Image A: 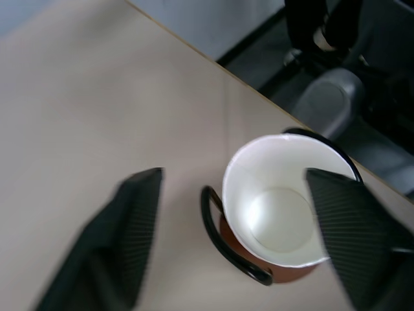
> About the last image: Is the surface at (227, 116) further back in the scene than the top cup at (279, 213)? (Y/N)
Y
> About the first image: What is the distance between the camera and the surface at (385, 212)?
about 6.7 cm
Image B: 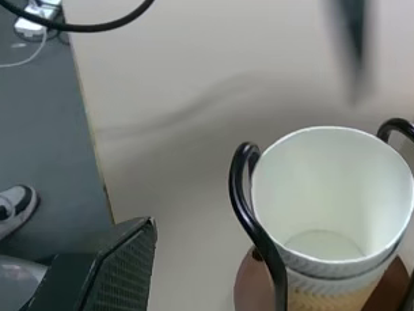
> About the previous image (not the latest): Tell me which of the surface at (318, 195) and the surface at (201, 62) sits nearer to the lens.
the surface at (318, 195)
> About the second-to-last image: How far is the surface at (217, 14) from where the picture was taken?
about 93.0 cm
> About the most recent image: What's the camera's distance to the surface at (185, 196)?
about 37.0 cm
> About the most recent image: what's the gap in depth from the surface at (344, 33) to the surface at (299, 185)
about 6.3 cm
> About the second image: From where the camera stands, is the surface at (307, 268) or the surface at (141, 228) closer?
the surface at (141, 228)
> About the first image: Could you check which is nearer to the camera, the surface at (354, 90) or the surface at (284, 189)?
the surface at (284, 189)
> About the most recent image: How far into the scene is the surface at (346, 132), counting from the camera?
about 24.6 cm
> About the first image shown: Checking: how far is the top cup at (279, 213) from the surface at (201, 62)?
about 22.8 cm
